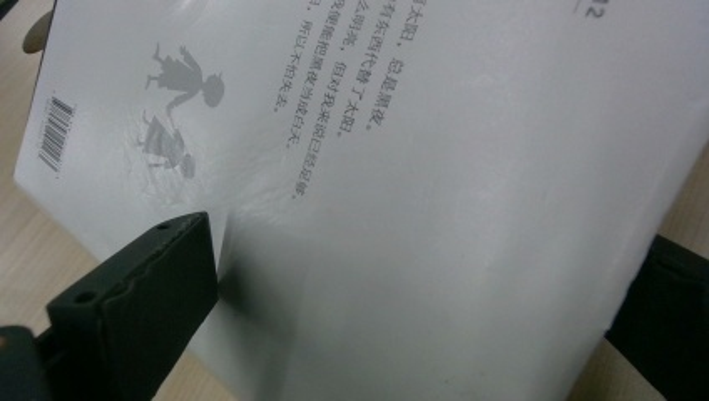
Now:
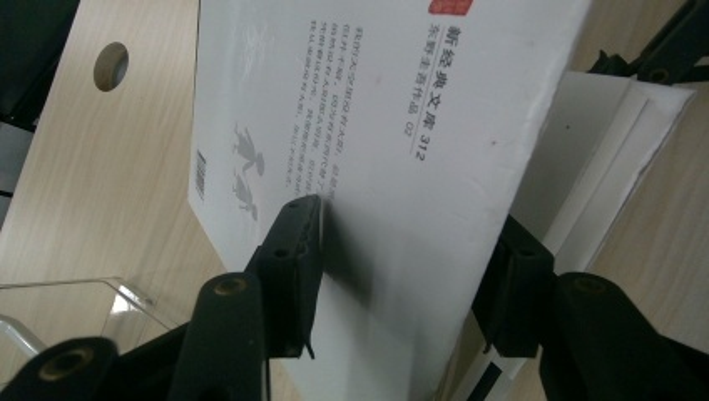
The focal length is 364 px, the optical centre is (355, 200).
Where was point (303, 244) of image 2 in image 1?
on the gripper
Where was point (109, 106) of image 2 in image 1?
[25, 70]
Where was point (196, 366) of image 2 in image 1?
on the gripper
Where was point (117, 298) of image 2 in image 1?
out of view
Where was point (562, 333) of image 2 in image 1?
on the gripper
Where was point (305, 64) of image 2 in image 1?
out of view
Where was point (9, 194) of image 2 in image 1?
out of view
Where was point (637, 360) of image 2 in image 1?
on the gripper
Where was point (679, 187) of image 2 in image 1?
out of view
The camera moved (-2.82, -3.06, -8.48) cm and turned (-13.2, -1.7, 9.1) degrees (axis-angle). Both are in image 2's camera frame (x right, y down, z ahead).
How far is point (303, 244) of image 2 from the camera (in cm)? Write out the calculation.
Match in image 1: it moves with the camera, so can't triangulate
Estimated depth ≈ 8.1 cm
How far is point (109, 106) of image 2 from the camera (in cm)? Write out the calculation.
Match in image 1: (25, 70)
Lens distortion: small
Without the rotation = (25, 70) rotated by (13.2, 1.7, -9.1) degrees = (-11, 31)
Disparity in x = -11 - 109 = -120 px
Pixels from centre = -11 - 355 = -366 px
Depth = (focal length · move right - pixels from centre · move ahead) / disparity = (364 · (-2.82) - (-366) · (-8.48)) / (-120) = (-1026.48 - 3103.68) / (-120) = -4130.16 / (-120) = 34.4 cm
